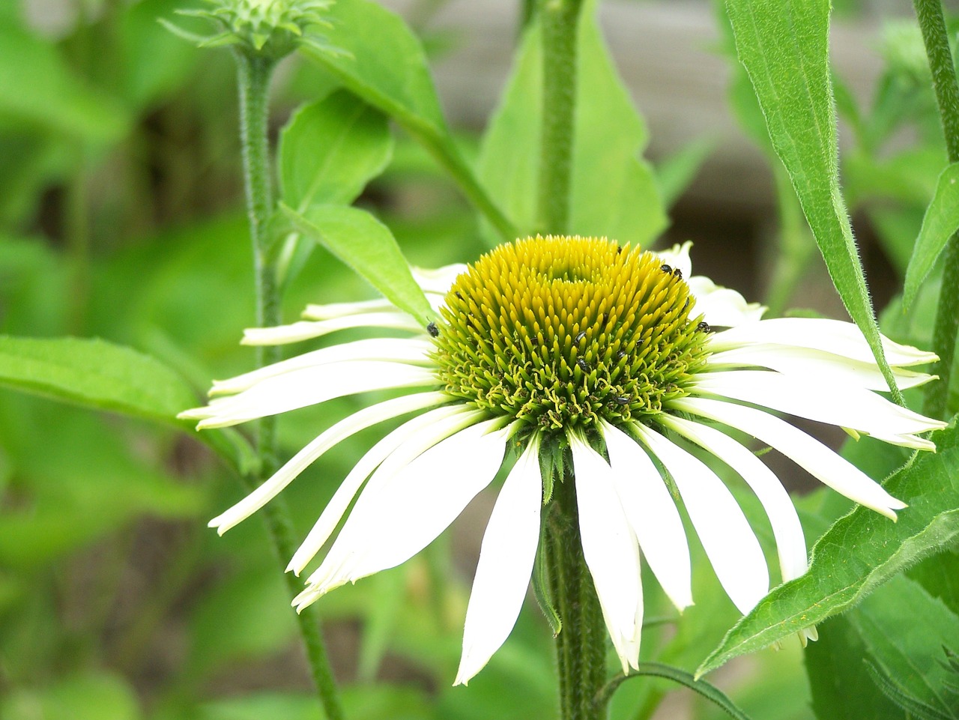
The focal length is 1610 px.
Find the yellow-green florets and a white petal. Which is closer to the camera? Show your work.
Yellow-green florets: pixel (569, 333), depth ~ 21.3 cm
White petal: pixel (503, 564), depth ~ 18.0 cm
Compare the depths: 18.0 < 21.3
Closer to the camera: white petal
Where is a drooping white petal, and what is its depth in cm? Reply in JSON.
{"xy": [309, 389], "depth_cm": 20.5}
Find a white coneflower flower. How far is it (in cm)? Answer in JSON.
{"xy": [575, 398], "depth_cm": 20.1}
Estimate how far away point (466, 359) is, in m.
0.214
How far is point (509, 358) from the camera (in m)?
0.214
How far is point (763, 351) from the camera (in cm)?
20.6
